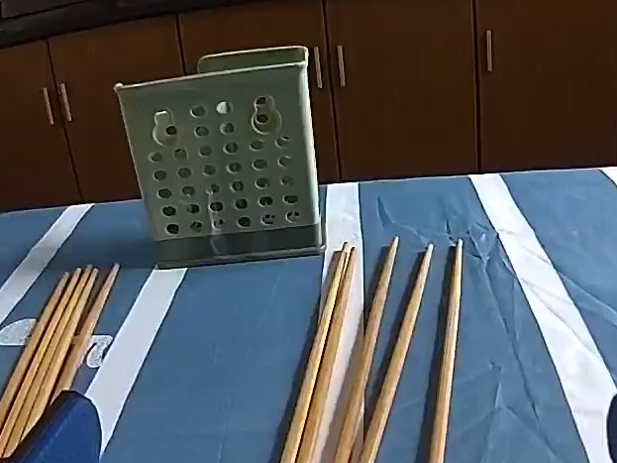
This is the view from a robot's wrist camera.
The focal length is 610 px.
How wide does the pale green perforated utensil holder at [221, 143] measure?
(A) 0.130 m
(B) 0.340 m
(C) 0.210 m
(A)
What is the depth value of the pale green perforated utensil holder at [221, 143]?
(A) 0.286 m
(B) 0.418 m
(B)
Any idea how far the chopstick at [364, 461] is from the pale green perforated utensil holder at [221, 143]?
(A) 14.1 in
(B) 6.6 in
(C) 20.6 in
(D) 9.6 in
(D)
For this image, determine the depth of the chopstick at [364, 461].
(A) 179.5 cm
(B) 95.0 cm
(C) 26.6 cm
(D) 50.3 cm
(C)
